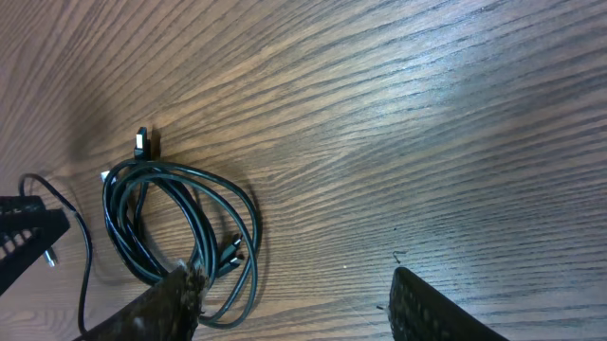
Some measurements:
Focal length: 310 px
Determine whether the surface at 67,30 is positioned farther from the camera than the surface at 489,118. Return JSON.

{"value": true}

Check if the surface at 160,215 is closer to camera than the surface at 283,161. Return JSON.

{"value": false}

What's the range from the camera to the surface at 455,94, in cm? Return JSON.

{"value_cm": 14.5}

What's the depth to the surface at 162,178, in cm? Return JSON.

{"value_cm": 22.4}

How far would I have to move to get from the surface at 455,94 to the surface at 160,215 in a straight line, in cm? Return JSON.

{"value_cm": 24.2}

